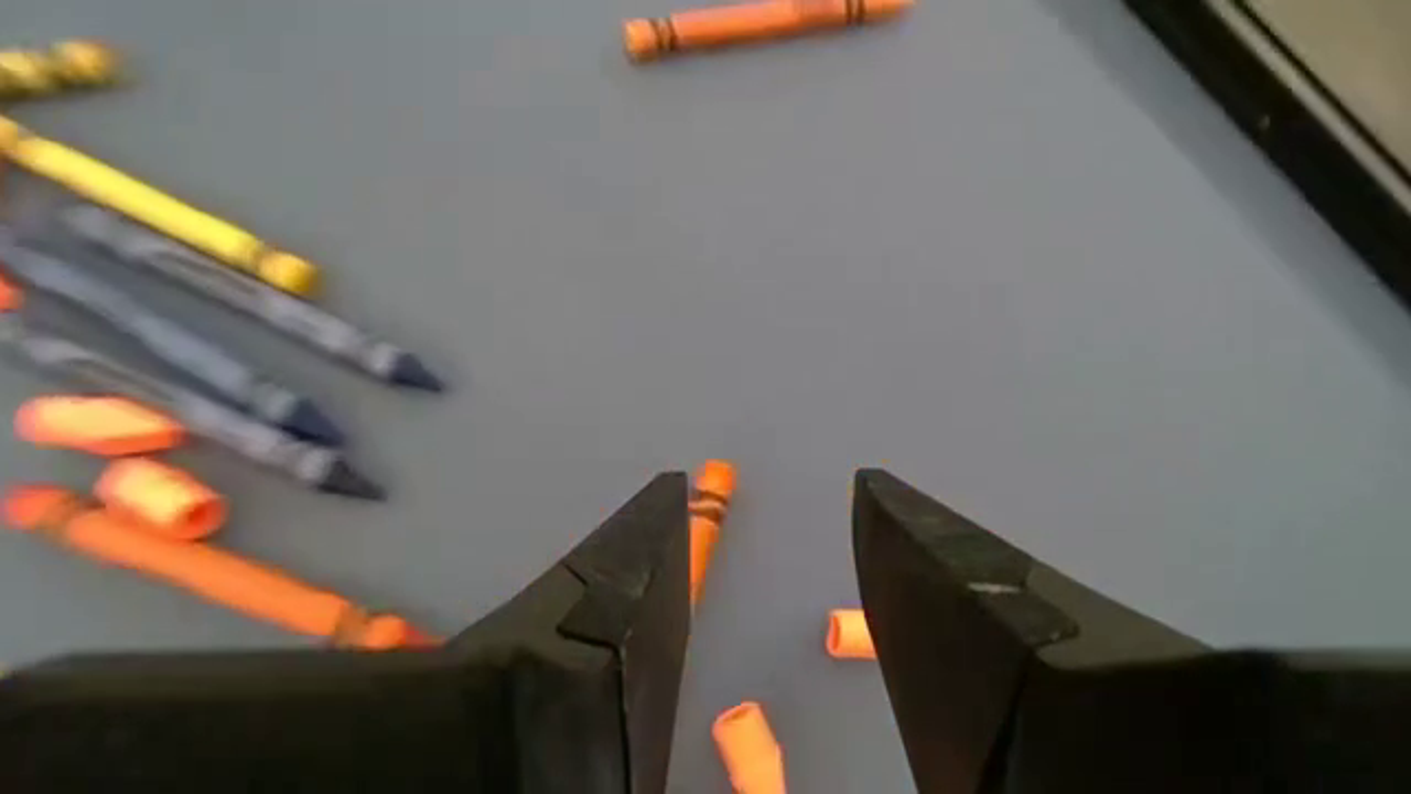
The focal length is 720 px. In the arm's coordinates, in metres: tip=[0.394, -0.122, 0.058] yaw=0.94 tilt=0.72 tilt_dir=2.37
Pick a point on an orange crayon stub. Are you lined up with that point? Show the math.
Orange crayon stub: at (100, 426)
Spot straight below the gripper: (715, 563)
Gap right in the picture: about -0.130 m
Gap up in the picture: about 0.023 m
Picture right, in the arm's axes = (cos(yaw), sin(yaw)) = (cos(0.94), sin(0.94)) = (0.590, 0.808)
Picture up, in the arm's axes = (-sin(yaw), cos(yaw)) = (-0.808, 0.590)
Move = gap right * picture right + gap up * picture up = -0.130 * (0.590, 0.808) + 0.023 * (-0.808, 0.590) = (-0.095, -0.091) m
Goal = tip + move = (0.394, -0.122) + (-0.095, -0.091) = (0.299, -0.213) m
Length of the move = sqrt((-0.095)^2 + (-0.091)^2) = 0.132 m
Lined up (within 0.02 m)? 0.132 >= 0.02, so no
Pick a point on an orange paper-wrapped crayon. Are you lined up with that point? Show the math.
Orange paper-wrapped crayon: at (688, 34)
Spot straight below the gripper: (715, 563)
Gap right in the picture: about -0.009 m
Gap up in the picture: about 0.147 m
Picture right, in the arm's axes = (cos(yaw), sin(yaw)) = (cos(0.94), sin(0.94)) = (0.590, 0.808)
Picture up, in the arm's axes = (-sin(yaw), cos(yaw)) = (-0.808, 0.590)
Move = gap right * picture right + gap up * picture up = -0.009 * (0.590, 0.808) + 0.147 * (-0.808, 0.590) = (-0.124, 0.079) m
Goal = tip + move = (0.394, -0.122) + (-0.124, 0.079) = (0.270, -0.043) m
Length of the move = sqrt((-0.124)^2 + 0.079^2) = 0.147 m
Lined up (within 0.02 m)? 0.147 >= 0.02, so no
